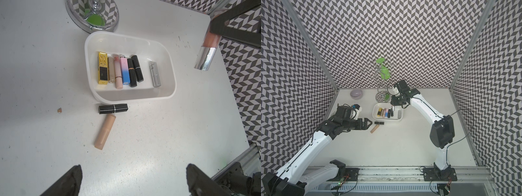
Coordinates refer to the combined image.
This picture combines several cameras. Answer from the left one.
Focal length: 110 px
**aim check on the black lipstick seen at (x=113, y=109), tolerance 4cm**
no

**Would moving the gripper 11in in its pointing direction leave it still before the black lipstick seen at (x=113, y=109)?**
no

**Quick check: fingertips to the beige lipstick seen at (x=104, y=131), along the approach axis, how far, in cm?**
16cm

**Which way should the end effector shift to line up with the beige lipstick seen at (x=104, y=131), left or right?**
left

